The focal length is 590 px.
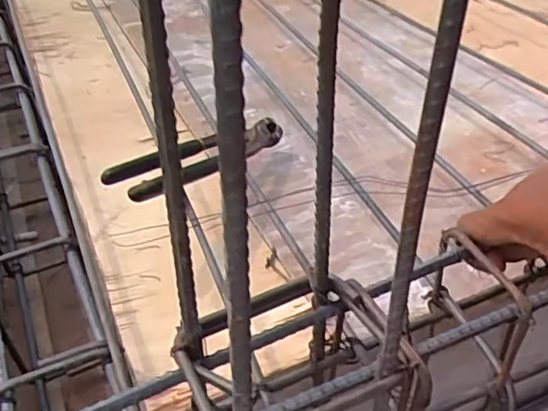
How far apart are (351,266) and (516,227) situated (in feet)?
0.507

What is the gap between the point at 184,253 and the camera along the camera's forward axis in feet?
0.883

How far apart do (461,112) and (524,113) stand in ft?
0.234

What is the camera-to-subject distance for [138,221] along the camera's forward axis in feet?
1.701

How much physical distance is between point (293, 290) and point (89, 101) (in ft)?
1.517

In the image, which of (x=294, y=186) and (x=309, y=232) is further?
(x=294, y=186)

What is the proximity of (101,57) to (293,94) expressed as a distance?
10.61 inches

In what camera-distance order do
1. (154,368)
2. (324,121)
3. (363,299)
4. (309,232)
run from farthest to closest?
(309,232), (154,368), (363,299), (324,121)

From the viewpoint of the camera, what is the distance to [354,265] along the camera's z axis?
0.476 m

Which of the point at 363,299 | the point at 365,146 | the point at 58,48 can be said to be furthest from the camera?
the point at 58,48

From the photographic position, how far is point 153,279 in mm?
468

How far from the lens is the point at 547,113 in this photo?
0.677 metres

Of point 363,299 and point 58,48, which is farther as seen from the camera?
point 58,48

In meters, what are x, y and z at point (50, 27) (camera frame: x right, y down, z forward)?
(-0.324, -0.257, 0.865)

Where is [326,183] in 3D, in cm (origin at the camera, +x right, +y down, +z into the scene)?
(2.6, -1.1, 29.4)

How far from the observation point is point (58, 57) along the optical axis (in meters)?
0.789

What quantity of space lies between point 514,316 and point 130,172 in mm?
271

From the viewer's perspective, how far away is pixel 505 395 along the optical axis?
14.07 inches

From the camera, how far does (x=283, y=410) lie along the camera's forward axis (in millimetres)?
281

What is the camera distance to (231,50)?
0.490 feet

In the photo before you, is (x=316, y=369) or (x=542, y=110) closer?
(x=316, y=369)

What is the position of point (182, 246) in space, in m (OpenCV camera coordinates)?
(-0.041, 0.018, 0.267)
